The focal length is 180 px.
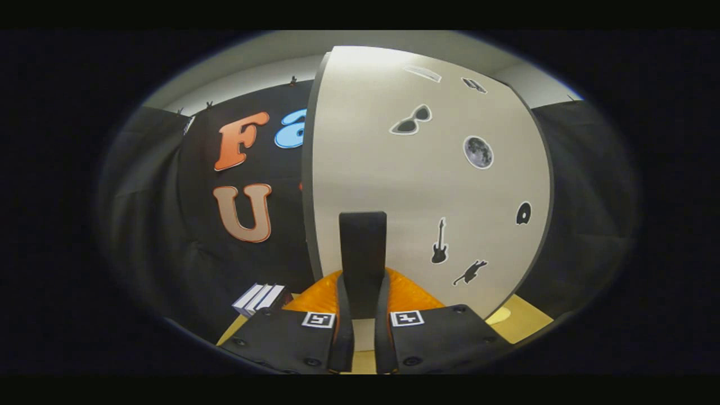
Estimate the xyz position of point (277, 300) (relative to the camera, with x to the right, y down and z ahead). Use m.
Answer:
(-0.251, 0.302, 0.431)

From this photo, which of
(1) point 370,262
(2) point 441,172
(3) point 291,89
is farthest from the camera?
(3) point 291,89

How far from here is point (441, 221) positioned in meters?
0.194

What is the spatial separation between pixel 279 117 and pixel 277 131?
92 millimetres

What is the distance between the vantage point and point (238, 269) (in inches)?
29.85

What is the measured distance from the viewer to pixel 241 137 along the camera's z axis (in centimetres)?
69.3

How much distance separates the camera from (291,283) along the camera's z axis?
2.532 ft

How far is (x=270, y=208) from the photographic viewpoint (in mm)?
721

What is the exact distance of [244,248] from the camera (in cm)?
74.2

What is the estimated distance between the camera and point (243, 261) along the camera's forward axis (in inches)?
29.58

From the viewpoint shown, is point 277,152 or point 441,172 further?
point 277,152

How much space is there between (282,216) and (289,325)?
73.7cm

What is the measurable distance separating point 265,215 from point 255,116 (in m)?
0.575

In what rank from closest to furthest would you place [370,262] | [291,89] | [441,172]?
[370,262] → [441,172] → [291,89]

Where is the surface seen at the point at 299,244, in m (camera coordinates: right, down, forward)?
(-0.277, 0.170, 0.743)

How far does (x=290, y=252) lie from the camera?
74.8 cm

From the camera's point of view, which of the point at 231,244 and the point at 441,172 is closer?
the point at 441,172

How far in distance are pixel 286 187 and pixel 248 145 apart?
0.328 m

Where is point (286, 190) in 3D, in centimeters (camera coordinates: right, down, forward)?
(-32.5, -9.0, 71.6)

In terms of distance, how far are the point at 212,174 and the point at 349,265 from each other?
100.5 centimetres

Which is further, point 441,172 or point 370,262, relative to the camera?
point 441,172

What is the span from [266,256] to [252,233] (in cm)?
13.8

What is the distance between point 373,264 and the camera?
0.125 metres
